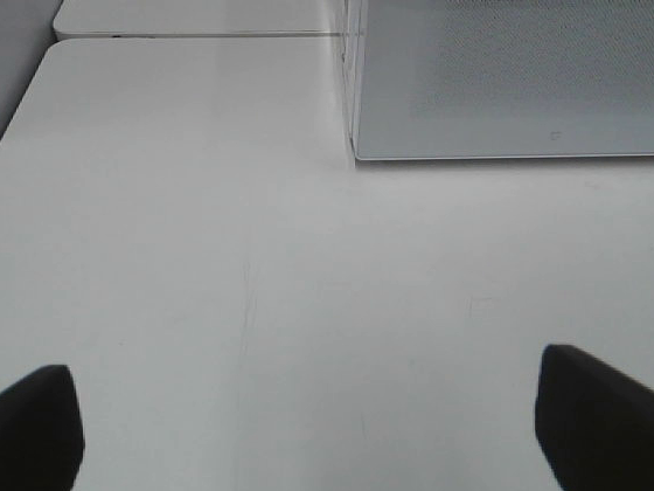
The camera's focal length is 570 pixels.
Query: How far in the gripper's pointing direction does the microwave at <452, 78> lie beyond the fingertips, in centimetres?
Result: Approx. 40.5cm.
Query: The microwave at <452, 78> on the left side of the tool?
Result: No
